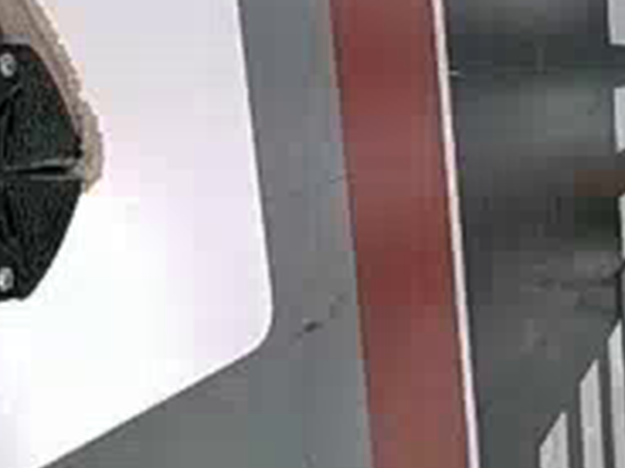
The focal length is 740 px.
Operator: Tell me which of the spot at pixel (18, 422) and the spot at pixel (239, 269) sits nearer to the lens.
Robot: spot at pixel (18, 422)
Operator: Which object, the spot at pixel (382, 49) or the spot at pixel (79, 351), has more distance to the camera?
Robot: spot at pixel (382, 49)
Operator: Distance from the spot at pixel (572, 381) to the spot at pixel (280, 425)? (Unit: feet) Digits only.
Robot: 10.7
